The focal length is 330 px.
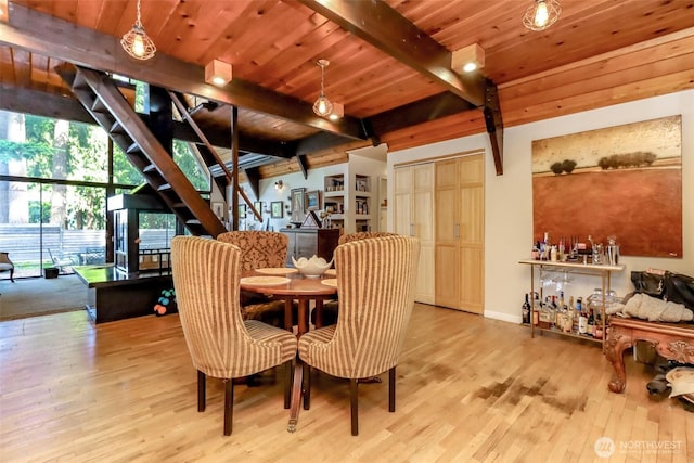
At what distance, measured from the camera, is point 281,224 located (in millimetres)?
7395

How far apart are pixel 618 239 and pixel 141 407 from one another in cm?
411

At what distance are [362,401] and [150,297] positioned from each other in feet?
10.8

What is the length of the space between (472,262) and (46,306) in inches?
223

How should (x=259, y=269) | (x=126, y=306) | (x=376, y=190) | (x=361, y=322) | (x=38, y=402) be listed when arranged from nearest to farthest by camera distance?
(x=361, y=322)
(x=38, y=402)
(x=259, y=269)
(x=126, y=306)
(x=376, y=190)

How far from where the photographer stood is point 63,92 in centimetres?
462

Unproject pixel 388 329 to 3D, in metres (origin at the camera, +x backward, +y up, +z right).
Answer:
(-1.80, -0.53, 0.23)

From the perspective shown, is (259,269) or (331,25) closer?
(331,25)

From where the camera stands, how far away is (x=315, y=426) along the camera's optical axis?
1851mm

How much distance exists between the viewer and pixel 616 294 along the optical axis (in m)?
3.17

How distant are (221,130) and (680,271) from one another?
6266 mm

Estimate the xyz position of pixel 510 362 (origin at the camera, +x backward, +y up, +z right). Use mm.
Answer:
(-2734, -1084, 1348)

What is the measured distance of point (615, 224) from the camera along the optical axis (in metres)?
3.15

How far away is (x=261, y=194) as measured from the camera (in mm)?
7961

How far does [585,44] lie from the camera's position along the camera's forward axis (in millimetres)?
2748

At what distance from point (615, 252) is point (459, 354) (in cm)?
173

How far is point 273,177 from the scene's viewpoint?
7602 millimetres

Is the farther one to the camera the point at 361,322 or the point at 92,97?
the point at 92,97

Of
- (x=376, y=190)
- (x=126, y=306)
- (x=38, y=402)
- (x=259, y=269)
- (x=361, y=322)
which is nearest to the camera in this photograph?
(x=361, y=322)

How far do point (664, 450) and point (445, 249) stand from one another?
3015mm

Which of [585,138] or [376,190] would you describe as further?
[376,190]

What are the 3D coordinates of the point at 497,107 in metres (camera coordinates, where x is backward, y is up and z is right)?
(-3.65, 1.36, 1.66)

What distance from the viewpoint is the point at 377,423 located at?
74.4 inches
